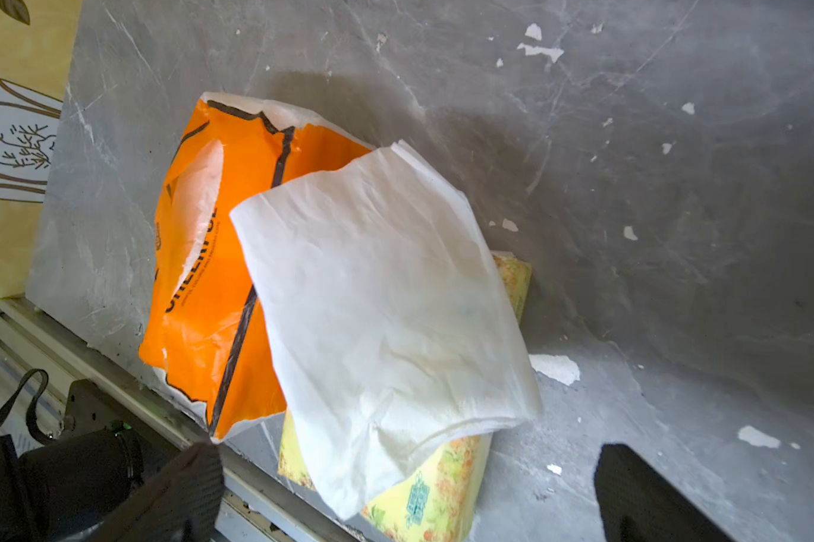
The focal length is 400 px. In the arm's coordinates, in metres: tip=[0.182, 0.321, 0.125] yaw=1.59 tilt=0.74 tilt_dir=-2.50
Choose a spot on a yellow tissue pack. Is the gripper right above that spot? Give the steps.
Yellow tissue pack: at (423, 512)
Going straight down, the gripper lands at: (474, 408)
Offset right in the image: about -0.026 m
Offset up in the image: about -0.044 m
Image right, in the arm's axes = (cos(yaw), sin(yaw)) = (cos(1.59), sin(1.59)) = (-0.019, 1.000)
Image up, in the arm's axes = (-sin(yaw), cos(yaw)) = (-1.000, -0.019)
Move = offset right * image right + offset up * image up = -0.026 * (-0.019, 1.000) + (-0.044) * (-1.000, -0.019) = (0.044, -0.025) m
Target = tip + move = (0.182, 0.321) + (0.044, -0.025) = (0.226, 0.296) m
Length of the move = sqrt(0.044^2 + (-0.025)^2) = 0.051 m
Lined up (within 0.02 m)? 0.051 >= 0.02, so no
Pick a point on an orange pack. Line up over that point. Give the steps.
Orange pack: at (241, 153)
Going straight down, the gripper lands at: (474, 408)
Offset right in the image: about -0.113 m
Offset up in the image: about 0.099 m
Image right, in the arm's axes = (cos(yaw), sin(yaw)) = (cos(1.59), sin(1.59)) = (-0.019, 1.000)
Image up, in the arm's axes = (-sin(yaw), cos(yaw)) = (-1.000, -0.019)
Move = offset right * image right + offset up * image up = -0.113 * (-0.019, 1.000) + 0.099 * (-1.000, -0.019) = (-0.097, -0.115) m
Target = tip + move = (0.182, 0.321) + (-0.097, -0.115) = (0.085, 0.206) m
Length of the move = sqrt((-0.097)^2 + (-0.115)^2) = 0.150 m
Lined up to begin with (within 0.02 m)? 0.150 >= 0.02, so no
